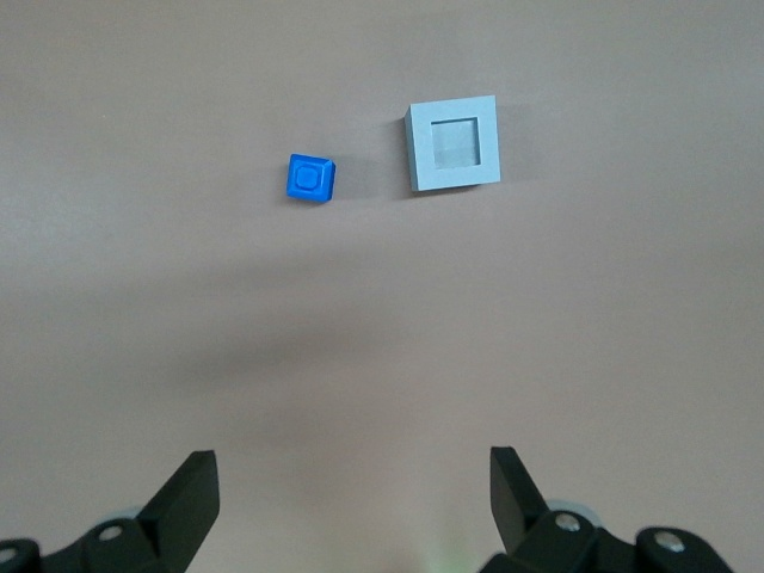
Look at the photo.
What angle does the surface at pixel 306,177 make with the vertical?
~78°
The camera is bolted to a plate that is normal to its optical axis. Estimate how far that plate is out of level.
~10°
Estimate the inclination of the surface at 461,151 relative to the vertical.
~88°
